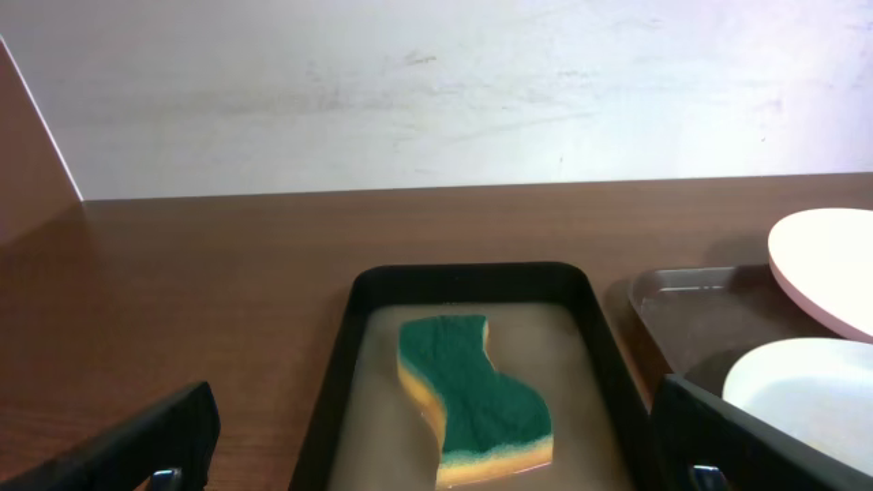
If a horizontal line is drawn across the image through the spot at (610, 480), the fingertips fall above it.
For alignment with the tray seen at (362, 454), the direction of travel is left.
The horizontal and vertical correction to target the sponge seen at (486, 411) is 1.1 inches right and 5.0 inches down.
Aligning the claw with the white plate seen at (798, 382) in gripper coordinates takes 9.7 inches right and 5.6 inches down.
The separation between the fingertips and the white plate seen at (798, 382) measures 12.9 inches.
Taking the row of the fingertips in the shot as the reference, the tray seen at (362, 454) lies below it.
